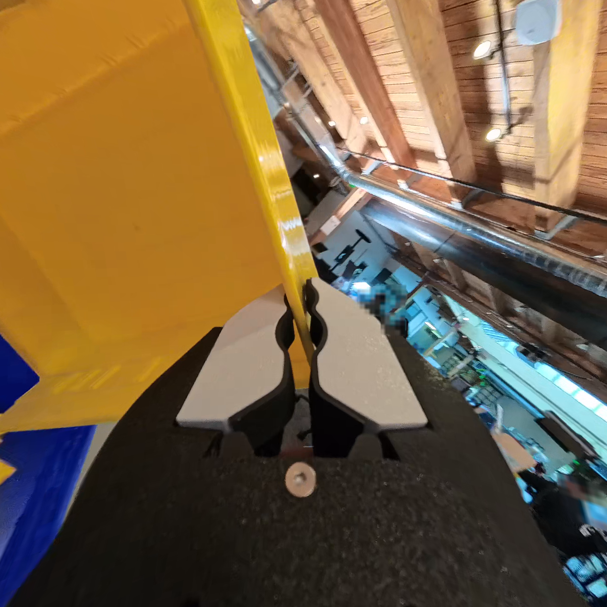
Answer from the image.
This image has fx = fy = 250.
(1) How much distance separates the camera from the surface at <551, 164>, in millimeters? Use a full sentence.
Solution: The camera is separated from the surface at <551, 164> by 2346 mm.
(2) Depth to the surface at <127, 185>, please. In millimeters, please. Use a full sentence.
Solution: From the viewpoint of this photo, the surface at <127, 185> is 190 mm away.
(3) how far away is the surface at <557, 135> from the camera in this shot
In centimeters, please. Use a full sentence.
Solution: The surface at <557, 135> lies at roughly 216.5 cm from the camera.
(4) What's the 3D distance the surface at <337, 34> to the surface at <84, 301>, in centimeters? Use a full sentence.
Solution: The surface at <337, 34> and the surface at <84, 301> sit about 447.9 cm from each other.
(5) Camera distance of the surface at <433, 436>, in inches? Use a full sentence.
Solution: From the lens, the surface at <433, 436> is about 2.4 in away.
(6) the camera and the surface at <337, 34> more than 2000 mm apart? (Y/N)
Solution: Y
